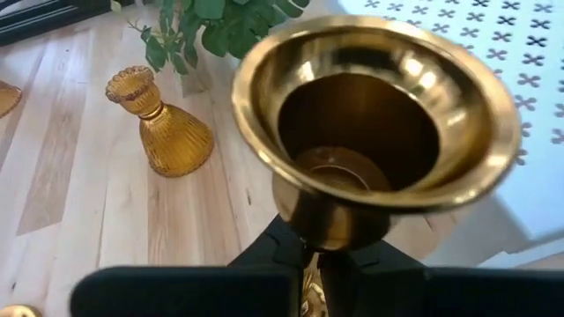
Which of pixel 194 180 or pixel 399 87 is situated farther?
pixel 194 180

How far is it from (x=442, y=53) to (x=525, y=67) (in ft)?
0.198

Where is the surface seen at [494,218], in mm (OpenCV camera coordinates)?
(62, 17, 83)

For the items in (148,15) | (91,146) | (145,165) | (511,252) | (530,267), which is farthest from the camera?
(148,15)

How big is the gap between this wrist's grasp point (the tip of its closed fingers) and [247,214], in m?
0.141

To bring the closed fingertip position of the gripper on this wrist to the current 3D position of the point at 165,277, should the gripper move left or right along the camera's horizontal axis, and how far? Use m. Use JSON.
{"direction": "left", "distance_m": 0.025}

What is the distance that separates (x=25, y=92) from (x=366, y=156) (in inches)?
20.27

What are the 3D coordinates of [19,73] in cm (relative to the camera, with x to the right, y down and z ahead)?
(-40.4, -13.4, 44.0)

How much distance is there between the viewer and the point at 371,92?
7.8 cm

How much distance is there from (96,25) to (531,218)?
61.0 centimetres

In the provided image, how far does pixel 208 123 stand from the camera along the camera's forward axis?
0.308 m

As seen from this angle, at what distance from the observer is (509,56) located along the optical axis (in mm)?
106

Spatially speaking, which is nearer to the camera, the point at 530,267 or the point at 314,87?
the point at 314,87

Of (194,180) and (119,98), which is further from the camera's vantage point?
(194,180)

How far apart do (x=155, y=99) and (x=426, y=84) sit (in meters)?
0.217

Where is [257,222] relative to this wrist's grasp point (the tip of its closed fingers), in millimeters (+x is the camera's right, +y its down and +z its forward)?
(-31, 32, 126)

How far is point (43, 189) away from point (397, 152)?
0.359 metres

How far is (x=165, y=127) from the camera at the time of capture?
25.8 centimetres

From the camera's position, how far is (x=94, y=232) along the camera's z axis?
0.258 meters

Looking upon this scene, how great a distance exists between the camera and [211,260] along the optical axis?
8.86 inches

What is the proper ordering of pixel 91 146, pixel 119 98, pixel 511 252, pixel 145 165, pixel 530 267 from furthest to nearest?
pixel 91 146 → pixel 145 165 → pixel 119 98 → pixel 530 267 → pixel 511 252

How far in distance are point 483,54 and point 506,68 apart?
0.010m

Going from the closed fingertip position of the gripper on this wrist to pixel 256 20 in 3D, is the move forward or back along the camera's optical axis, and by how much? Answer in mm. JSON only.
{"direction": "forward", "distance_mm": 115}

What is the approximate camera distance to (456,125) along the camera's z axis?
0.067 metres

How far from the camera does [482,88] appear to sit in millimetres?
63

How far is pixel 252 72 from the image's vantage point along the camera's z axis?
6.2 centimetres

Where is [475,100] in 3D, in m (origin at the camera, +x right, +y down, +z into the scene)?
(0.043, -0.013, 0.064)
